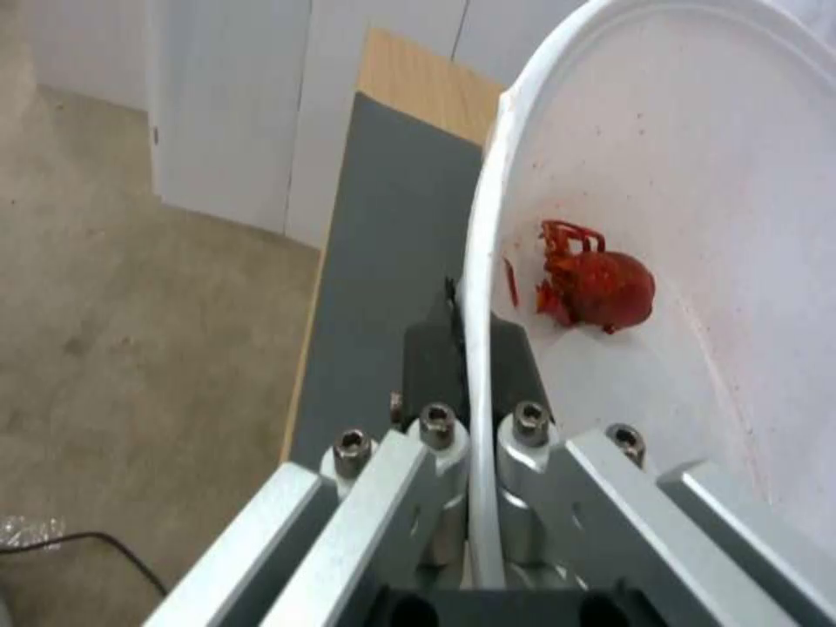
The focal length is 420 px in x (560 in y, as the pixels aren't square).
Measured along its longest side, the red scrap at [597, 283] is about 52mm.
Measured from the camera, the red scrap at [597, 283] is 191mm away.
